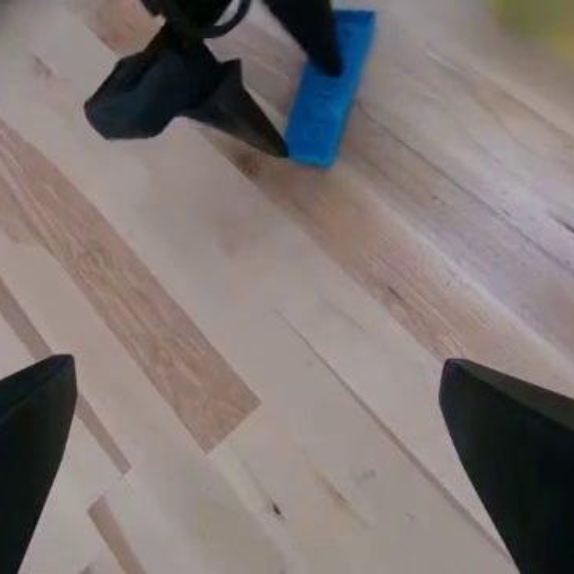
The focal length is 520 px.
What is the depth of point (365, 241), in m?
0.298
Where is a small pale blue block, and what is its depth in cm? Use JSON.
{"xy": [324, 102], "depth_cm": 30.4}
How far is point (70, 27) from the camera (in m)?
0.407
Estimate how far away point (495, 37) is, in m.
0.292
